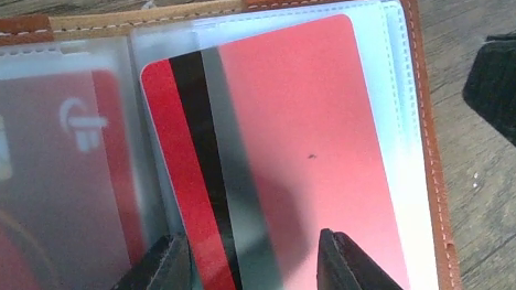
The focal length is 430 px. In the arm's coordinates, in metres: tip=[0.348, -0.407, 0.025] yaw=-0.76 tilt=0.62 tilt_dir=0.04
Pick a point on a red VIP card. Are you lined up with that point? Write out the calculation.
Red VIP card: at (264, 119)
Spot straight below the gripper: (250, 255)
Offset right in the image ≈ 0.004 m
Offset up in the image ≈ 0.031 m
Image right, in the arm's axes = (cos(yaw), sin(yaw)) = (cos(-0.76), sin(-0.76)) = (0.725, -0.689)
Image up, in the arm's axes = (-sin(yaw), cos(yaw)) = (0.689, 0.725)
Move = offset right × image right + offset up × image up = 0.004 × (0.725, -0.689) + 0.031 × (0.689, 0.725) = (0.024, 0.020) m
Goal = tip + move = (0.348, -0.407) + (0.024, 0.020) = (0.372, -0.387) m
Length of the move = √(0.024² + 0.020²) = 0.031 m
Lined up (within 0.02 m)? 0.031 ≥ 0.02, so no
